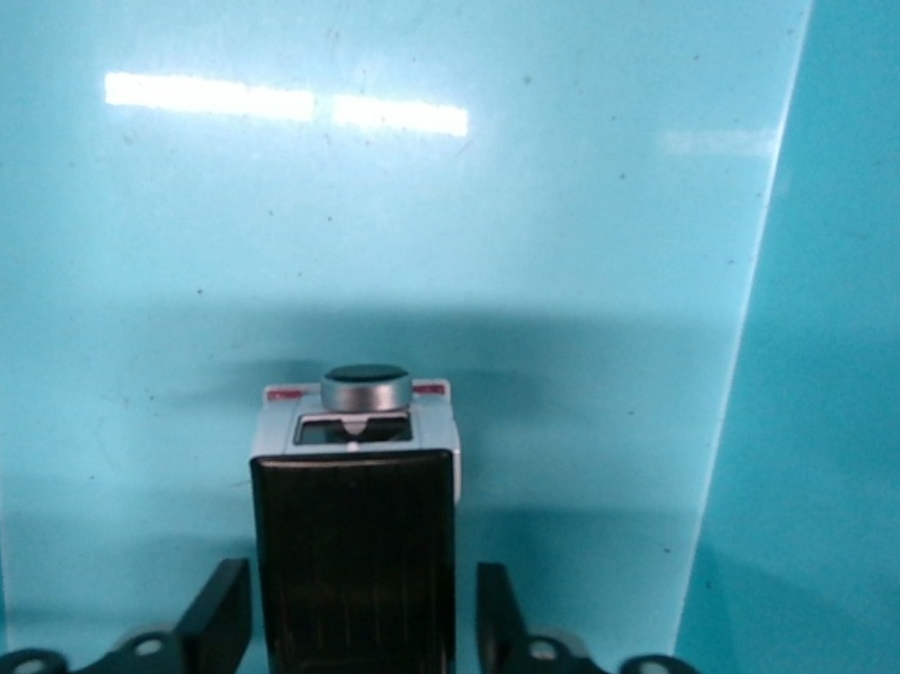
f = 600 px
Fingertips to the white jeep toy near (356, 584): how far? roughly 3.2 centimetres
